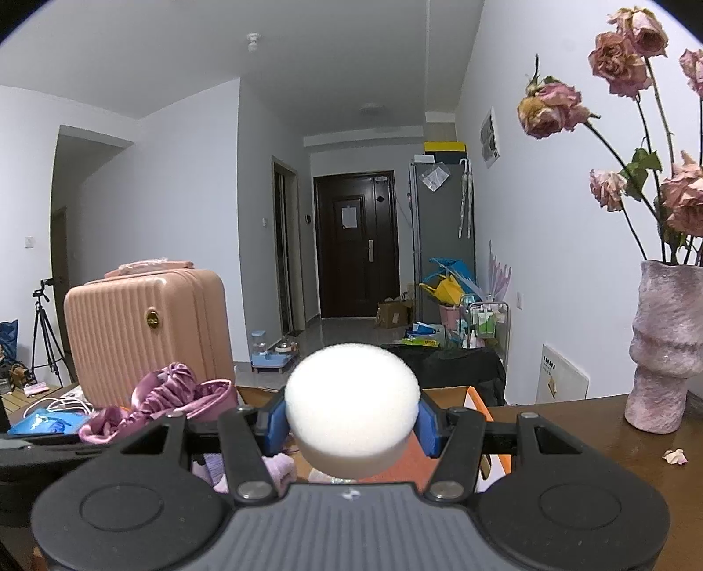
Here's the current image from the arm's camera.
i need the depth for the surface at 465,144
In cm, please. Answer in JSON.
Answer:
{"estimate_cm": 259.9}
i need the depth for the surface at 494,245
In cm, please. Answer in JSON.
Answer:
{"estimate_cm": 207.5}
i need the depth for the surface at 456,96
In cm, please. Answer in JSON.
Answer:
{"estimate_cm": 259.3}
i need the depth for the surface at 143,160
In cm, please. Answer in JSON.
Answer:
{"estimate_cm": 255.3}
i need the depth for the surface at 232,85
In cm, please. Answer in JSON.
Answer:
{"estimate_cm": 227.9}
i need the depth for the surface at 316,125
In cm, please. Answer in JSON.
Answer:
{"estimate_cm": 376.7}
